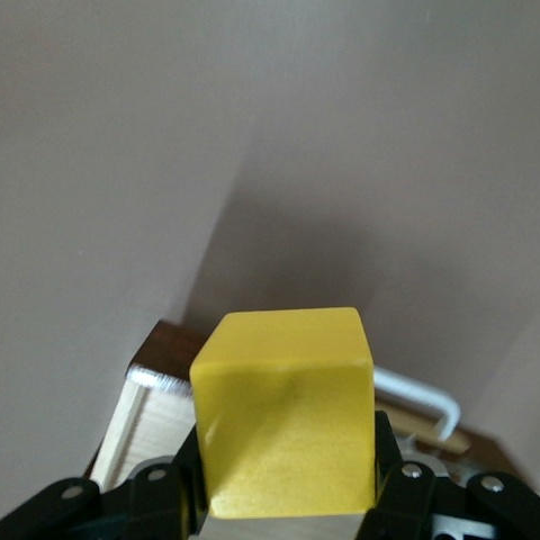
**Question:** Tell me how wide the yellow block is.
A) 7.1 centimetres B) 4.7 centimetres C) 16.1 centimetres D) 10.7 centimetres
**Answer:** B) 4.7 centimetres

